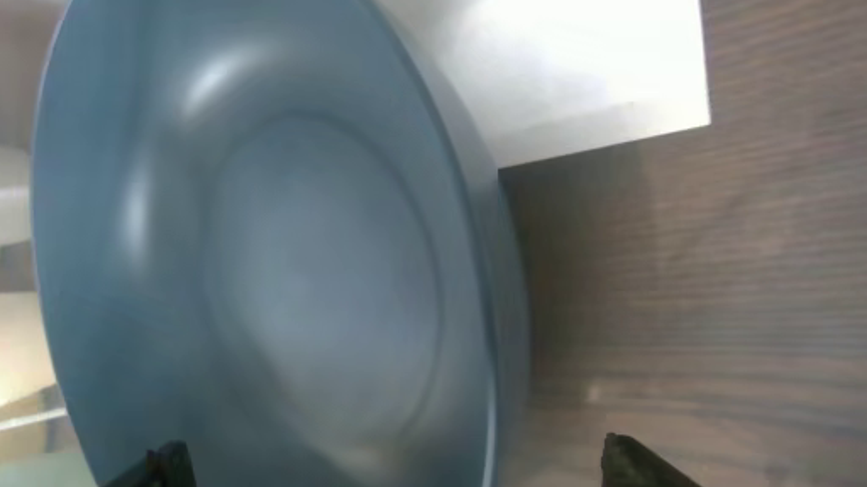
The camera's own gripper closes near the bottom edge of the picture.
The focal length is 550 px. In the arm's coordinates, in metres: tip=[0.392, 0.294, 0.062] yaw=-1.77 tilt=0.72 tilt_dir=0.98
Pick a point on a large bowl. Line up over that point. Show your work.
Large bowl: at (281, 293)
Spot straight below the gripper: (542, 366)
Offset right in the image: about -0.093 m
Offset up in the image: about 0.008 m
Image right, in the arm's axes = (cos(yaw), sin(yaw)) = (cos(-1.77), sin(-1.77)) = (-0.198, -0.980)
Image up, in the arm's axes = (-sin(yaw), cos(yaw)) = (0.980, -0.198)
Move = offset right * image right + offset up * image up = -0.093 * (-0.198, -0.980) + 0.008 * (0.980, -0.198) = (0.026, 0.090) m
Goal = tip + move = (0.392, 0.294) + (0.026, 0.090) = (0.418, 0.384) m
Distance to move = sqrt(0.026^2 + 0.090^2) = 0.094 m
Lined up before the move (within 0.02 m)? 0.094 >= 0.02, so no
